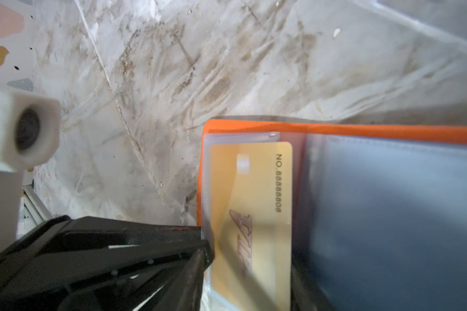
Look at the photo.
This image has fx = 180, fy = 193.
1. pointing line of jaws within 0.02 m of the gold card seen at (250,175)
No.
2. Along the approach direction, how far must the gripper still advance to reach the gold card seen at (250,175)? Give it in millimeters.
15 mm.
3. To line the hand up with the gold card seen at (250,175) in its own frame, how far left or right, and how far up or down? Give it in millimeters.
Right: 4 mm, then up: 40 mm.
